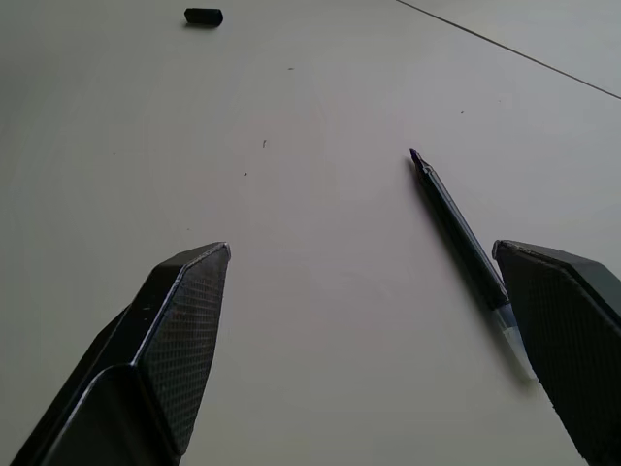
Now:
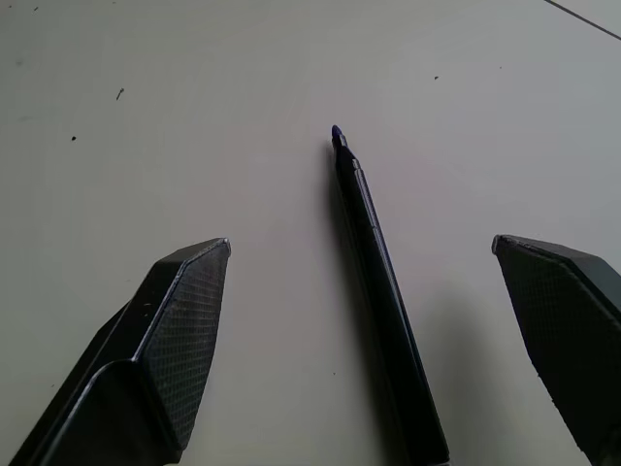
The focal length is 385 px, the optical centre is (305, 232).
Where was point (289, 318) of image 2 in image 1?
[398, 254]
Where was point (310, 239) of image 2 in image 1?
[398, 213]
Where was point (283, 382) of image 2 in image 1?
[404, 283]
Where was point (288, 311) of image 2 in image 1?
[397, 250]
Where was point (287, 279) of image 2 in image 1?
[391, 234]
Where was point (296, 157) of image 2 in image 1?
[377, 168]
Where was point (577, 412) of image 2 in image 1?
on the gripper
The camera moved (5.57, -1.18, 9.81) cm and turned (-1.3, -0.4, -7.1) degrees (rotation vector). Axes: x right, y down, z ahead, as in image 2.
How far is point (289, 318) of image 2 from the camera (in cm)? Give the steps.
Same point in image 1: (398, 254)
Lens distortion: small
Without the rotation = (398, 254) rotated by (1.3, 0.4, 7.1) degrees = (398, 257)
Parallax in x = 398 - 289 = 109 px
Pixels from centre = 398 - 305 = 93 px
Depth = (focal length * move right - pixels from centre * move ahead) / parallax = (385 * 5.57 - 93 * 9.81) / 109 = (2144.45 - 912.33) / 109 = 1232.12 / 109 = 11.3 cm
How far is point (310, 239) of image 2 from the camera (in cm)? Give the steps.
Same point in image 1: (398, 213)
Lens distortion: small
Without the rotation = (398, 213) rotated by (1.3, 0.4, 7.1) degrees = (403, 216)
Parallax in x = 403 - 310 = 93 px
Pixels from centre = 403 - 305 = 98 px
Depth = (focal length * move right - pixels from centre * move ahead) / parallax = (385 * 5.57 - 98 * 9.81) / 93 = (2144.45 - 961.38) / 93 = 1183.07 / 93 = 12.7 cm
